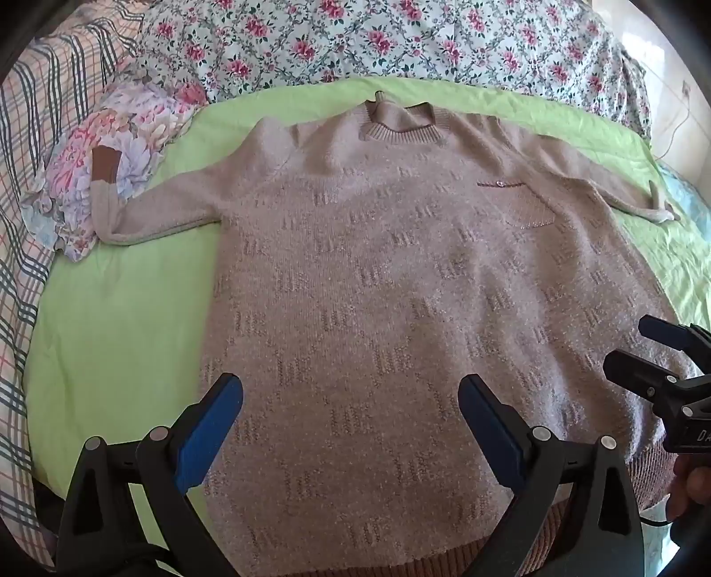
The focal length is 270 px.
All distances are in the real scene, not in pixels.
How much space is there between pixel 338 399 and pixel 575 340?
0.20 meters

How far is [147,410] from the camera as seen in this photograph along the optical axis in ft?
0.64

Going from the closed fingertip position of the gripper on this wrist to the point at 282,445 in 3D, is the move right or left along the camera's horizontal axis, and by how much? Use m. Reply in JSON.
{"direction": "left", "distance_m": 0.044}

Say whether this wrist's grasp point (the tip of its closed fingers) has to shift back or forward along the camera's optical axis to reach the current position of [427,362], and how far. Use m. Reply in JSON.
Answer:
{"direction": "forward", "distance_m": 0.045}

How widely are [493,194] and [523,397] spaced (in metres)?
0.24

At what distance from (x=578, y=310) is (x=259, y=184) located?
0.37 m

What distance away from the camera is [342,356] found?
0.18m

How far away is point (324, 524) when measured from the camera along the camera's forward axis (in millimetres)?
123

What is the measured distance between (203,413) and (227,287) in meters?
0.17

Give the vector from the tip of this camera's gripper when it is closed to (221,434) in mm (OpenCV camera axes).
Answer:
(-48, 16, -47)

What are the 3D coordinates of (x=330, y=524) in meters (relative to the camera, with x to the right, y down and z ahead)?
(-0.012, 0.136, 0.123)

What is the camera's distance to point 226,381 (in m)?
0.10

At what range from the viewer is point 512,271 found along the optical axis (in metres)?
0.22

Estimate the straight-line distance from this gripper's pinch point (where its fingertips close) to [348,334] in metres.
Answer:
0.06

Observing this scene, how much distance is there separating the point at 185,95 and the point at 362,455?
2.406ft

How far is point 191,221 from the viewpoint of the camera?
12.09 inches

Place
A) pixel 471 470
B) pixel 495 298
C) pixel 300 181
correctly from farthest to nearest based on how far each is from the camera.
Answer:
pixel 300 181 > pixel 495 298 > pixel 471 470

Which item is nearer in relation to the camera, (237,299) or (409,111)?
(237,299)

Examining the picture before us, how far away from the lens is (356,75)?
43.5 cm

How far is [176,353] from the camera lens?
226 millimetres

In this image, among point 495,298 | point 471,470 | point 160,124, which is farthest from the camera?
point 160,124

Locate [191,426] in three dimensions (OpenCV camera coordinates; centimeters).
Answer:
(-5.0, 4.0, 6.9)

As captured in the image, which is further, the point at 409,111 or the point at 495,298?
the point at 409,111

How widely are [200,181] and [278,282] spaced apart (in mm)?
266

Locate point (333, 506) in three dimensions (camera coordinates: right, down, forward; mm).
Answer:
(-11, 126, 130)

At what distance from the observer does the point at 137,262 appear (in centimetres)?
29.7

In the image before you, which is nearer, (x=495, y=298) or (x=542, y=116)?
(x=495, y=298)
